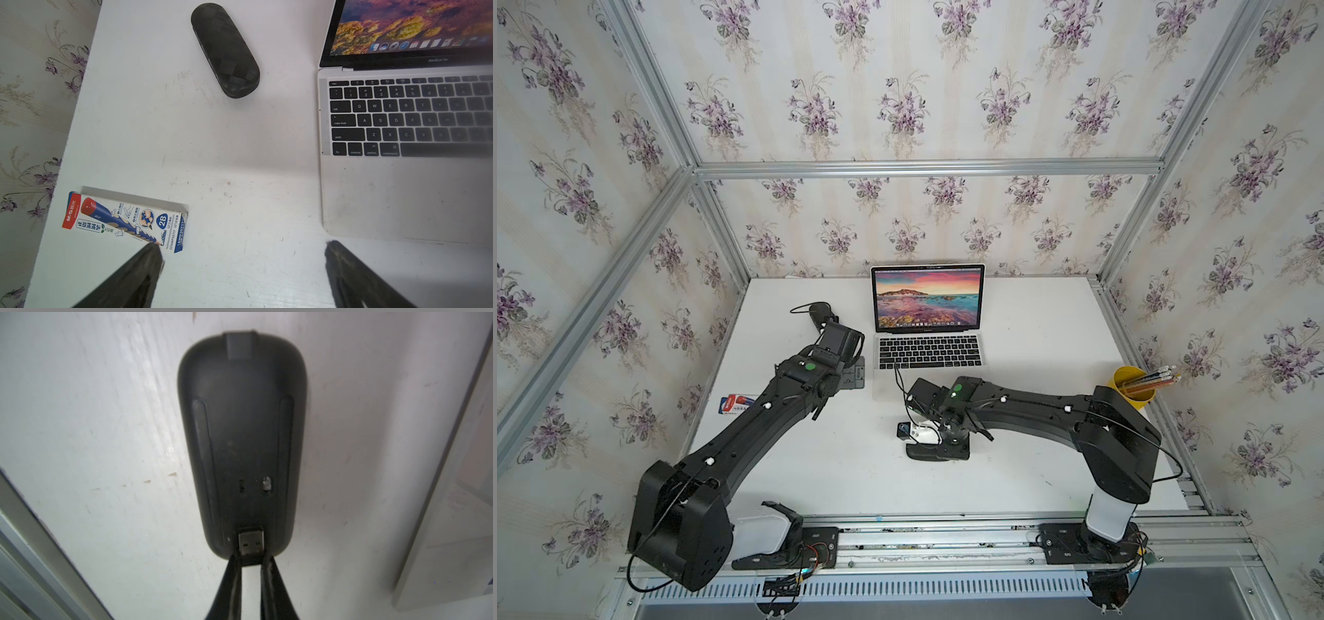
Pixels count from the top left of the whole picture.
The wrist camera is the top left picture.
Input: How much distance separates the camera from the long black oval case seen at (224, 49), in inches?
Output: 9.8
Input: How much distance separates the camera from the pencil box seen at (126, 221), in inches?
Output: 9.5
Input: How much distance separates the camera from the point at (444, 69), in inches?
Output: 8.9
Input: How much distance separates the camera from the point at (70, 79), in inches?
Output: 13.7
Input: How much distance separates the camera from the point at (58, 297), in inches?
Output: 9.9
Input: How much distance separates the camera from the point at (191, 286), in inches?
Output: 9.0
